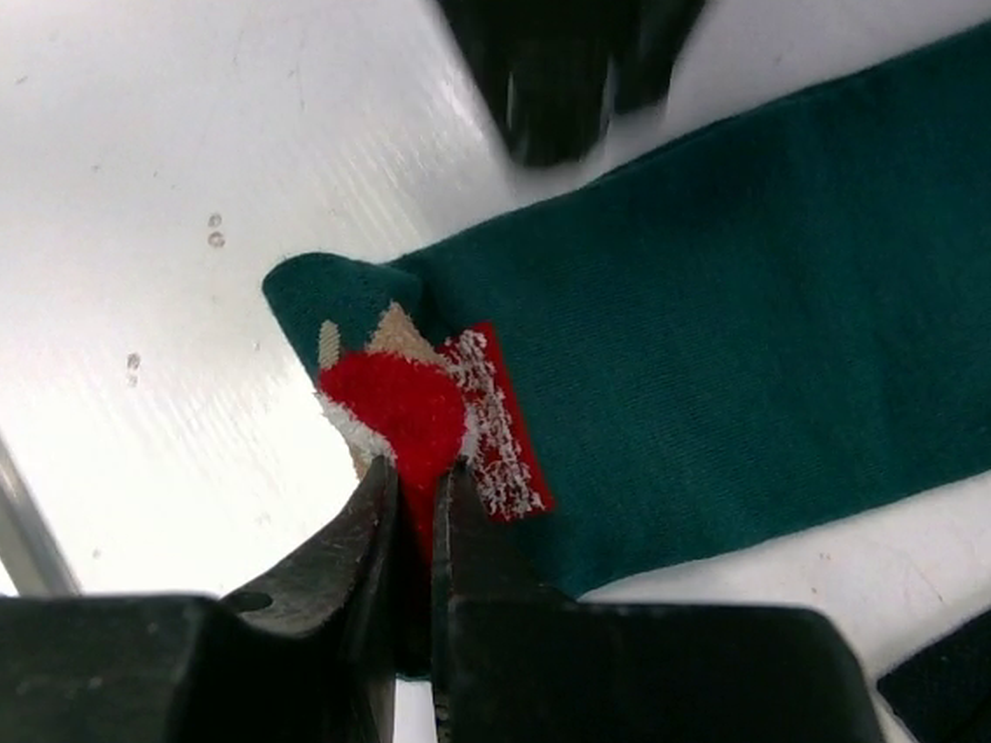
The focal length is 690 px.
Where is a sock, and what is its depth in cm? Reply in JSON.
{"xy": [737, 332], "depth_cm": 14.0}
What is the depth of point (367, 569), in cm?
8.7
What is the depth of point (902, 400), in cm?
13.6
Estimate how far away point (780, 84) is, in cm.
14.9
